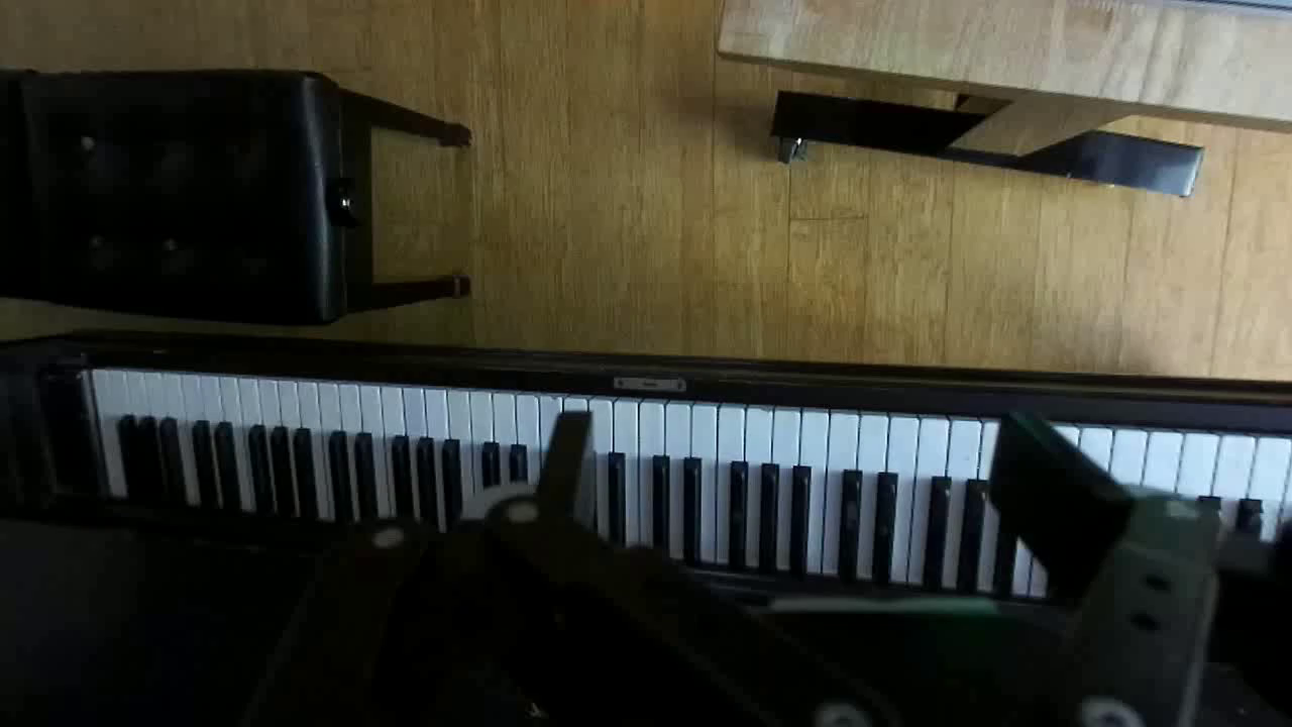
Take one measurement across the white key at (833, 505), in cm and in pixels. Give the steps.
True size ≈ 14.4 cm
Edges: (832, 574), (836, 412)
Size in the image = √((836 − 832)² + (574 − 412)²) = 162 px
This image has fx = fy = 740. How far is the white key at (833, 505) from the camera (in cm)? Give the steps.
Depth = focal length × true size ÷ size in the image = 740 × 14.4 ÷ 162 = 65.8 cm
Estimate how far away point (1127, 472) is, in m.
0.570
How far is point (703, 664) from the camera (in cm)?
7.9
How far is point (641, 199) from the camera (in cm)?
137.4
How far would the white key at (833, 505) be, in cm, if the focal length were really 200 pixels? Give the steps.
Depth = focal length × true size ÷ size in the image = 200 × 14.4 ÷ 162 = 17.8 cm
